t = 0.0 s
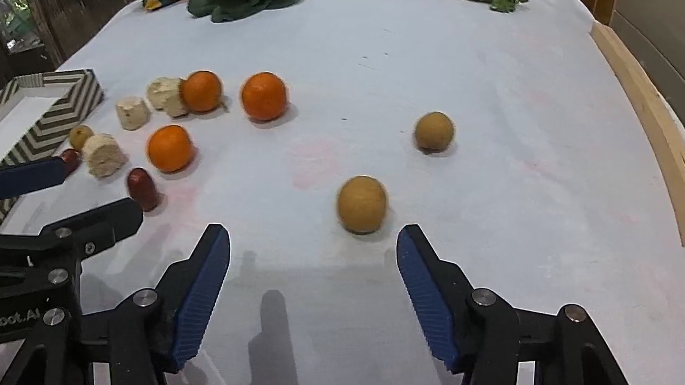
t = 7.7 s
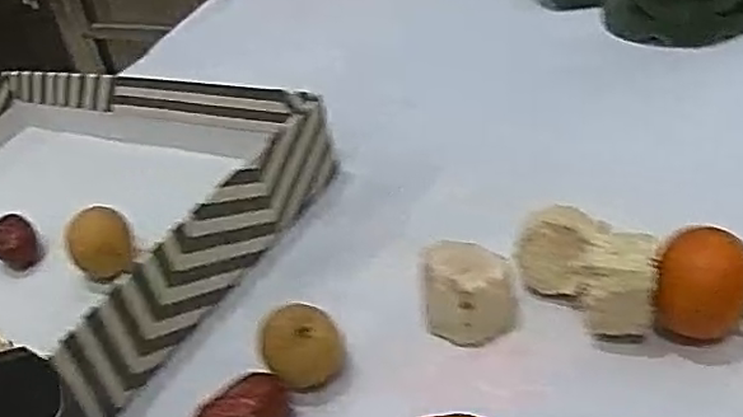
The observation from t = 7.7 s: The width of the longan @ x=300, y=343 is 27mm.
